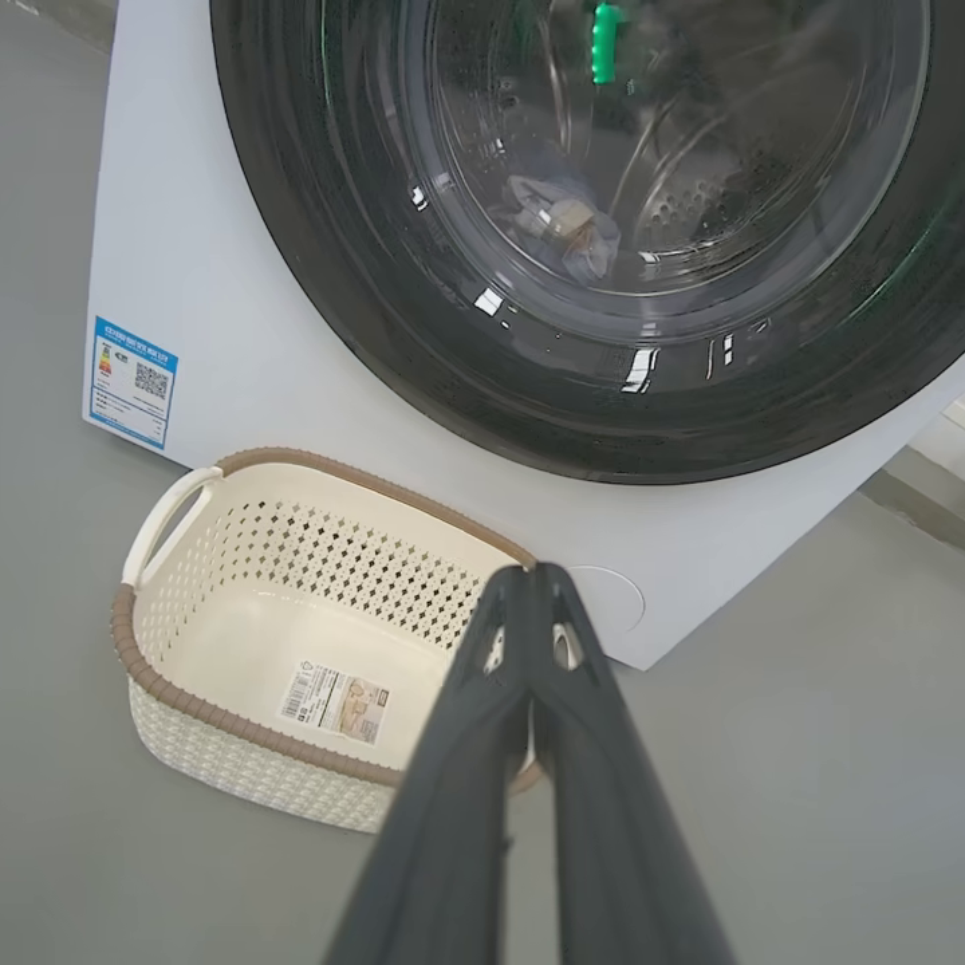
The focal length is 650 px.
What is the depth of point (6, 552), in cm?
45.8
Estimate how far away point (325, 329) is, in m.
0.459
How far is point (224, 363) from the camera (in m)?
0.487
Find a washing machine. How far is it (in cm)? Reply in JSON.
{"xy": [719, 189], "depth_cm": 40.9}
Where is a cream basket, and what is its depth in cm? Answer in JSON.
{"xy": [296, 605], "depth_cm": 54.2}
